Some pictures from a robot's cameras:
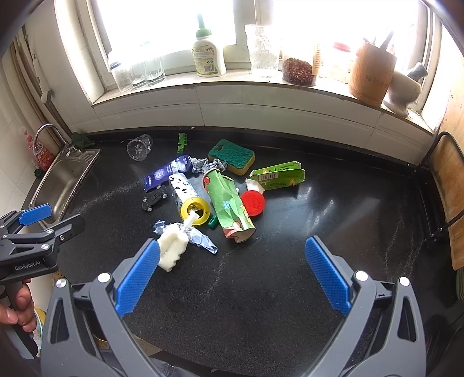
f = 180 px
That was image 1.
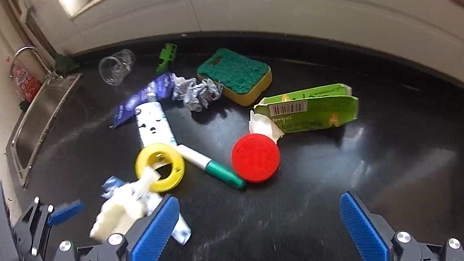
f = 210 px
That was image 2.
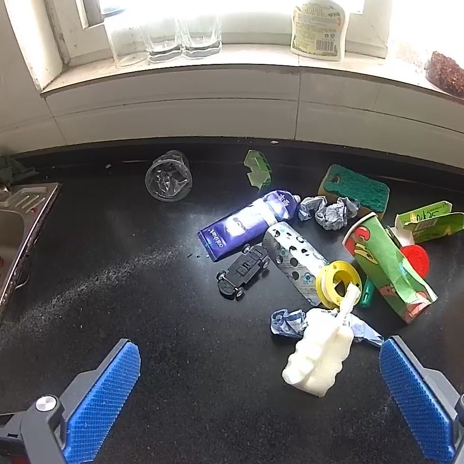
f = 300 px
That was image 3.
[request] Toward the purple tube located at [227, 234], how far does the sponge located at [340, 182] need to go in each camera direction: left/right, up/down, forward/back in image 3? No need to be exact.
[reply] Left: 16cm, down: 8cm, back: 2cm
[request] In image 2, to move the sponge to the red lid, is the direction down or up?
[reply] Down
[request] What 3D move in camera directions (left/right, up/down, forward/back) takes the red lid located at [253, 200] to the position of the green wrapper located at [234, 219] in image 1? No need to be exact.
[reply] Left: 4cm, down: 3cm, back: 4cm
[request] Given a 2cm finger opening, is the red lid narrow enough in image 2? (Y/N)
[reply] N
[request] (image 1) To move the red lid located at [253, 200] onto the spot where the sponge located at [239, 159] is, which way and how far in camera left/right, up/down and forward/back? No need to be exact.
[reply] Left: 3cm, up: 9cm, forward: 6cm
